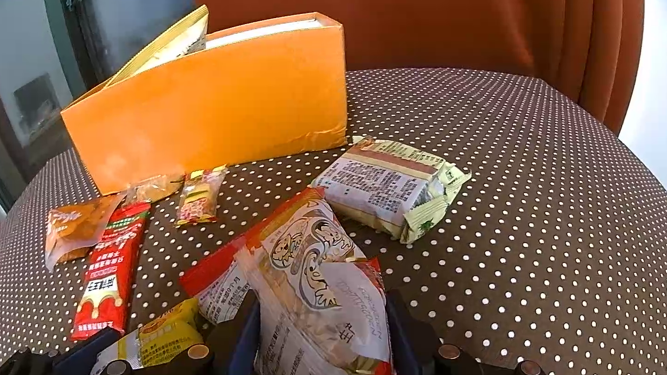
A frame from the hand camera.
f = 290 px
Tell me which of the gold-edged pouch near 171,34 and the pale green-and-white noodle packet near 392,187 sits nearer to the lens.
pale green-and-white noodle packet

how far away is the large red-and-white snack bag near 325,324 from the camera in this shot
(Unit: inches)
3.2

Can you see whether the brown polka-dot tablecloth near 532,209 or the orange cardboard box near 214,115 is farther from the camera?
orange cardboard box

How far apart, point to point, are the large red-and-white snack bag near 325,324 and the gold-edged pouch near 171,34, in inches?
11.6

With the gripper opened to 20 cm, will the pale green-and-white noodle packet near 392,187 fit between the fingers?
Yep.

